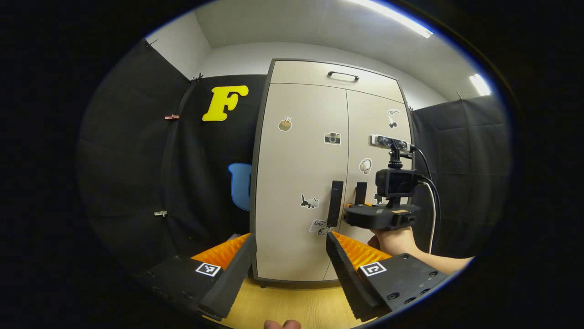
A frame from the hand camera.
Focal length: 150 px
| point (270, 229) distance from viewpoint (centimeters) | 40.7 |
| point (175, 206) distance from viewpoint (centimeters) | 68.8 |
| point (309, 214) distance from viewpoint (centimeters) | 40.8 |
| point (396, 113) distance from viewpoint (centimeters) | 41.0 |
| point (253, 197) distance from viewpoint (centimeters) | 39.9 |
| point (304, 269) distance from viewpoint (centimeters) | 41.4 |
